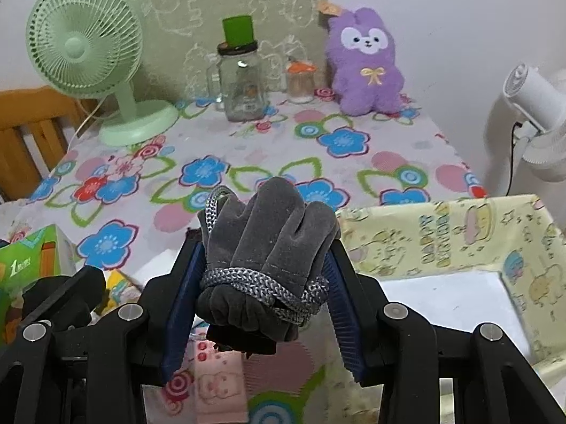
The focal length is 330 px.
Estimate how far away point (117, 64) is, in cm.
47.5
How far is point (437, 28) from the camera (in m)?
0.612
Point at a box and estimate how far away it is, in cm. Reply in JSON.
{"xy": [43, 253], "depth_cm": 12.6}
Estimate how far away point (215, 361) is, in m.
0.233
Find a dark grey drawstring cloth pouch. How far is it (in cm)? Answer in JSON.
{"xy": [265, 246], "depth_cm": 10.4}
